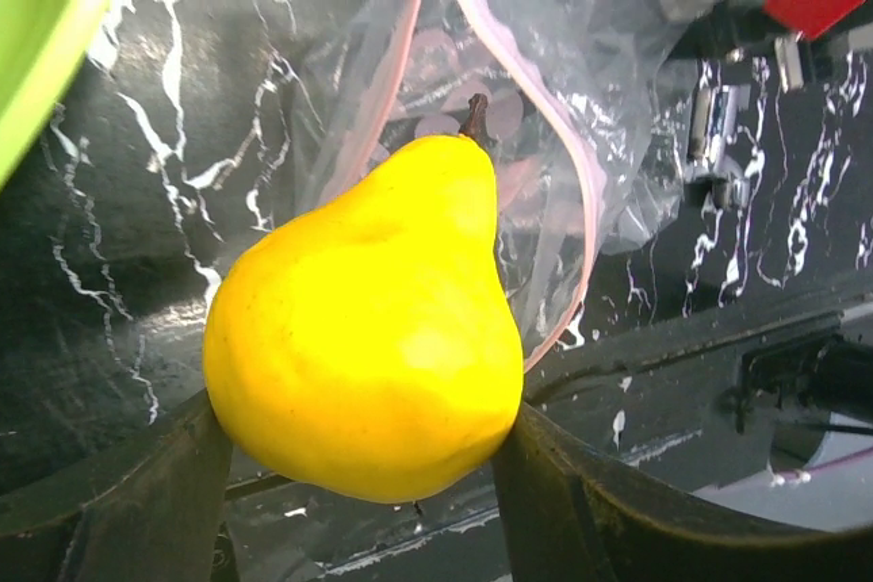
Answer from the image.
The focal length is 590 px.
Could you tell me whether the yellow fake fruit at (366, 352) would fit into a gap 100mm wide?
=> Yes
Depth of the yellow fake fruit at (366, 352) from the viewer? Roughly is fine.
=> About 11cm
